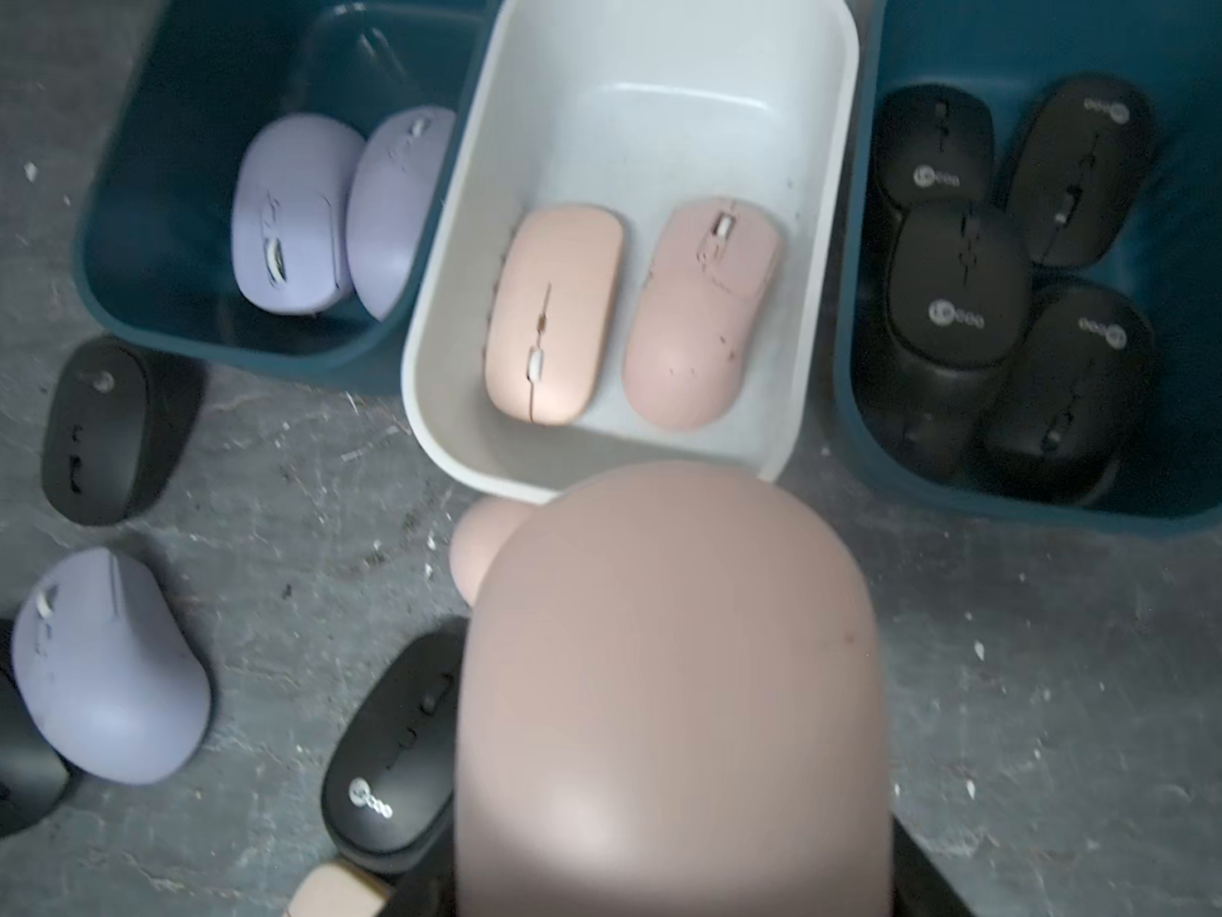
What distance separates the black mouse at 1084,157 from the camera?
[A] 26.0 cm
[B] 5.2 cm
[C] 15.2 cm
[D] 8.9 cm
[A] 26.0 cm

How long is the pink mouse at 719,246 physically?
[A] 22.9 cm
[B] 11.1 cm
[C] 47.3 cm
[B] 11.1 cm

Would you mind estimating how wide the pink mouse at 719,246 is?
[A] 1.3 cm
[B] 5.3 cm
[C] 2.6 cm
[D] 0.7 cm
[B] 5.3 cm

Nearer to camera: the pink mouse at 719,246, or the white box?
[A] the white box
[B] the pink mouse
[B] the pink mouse

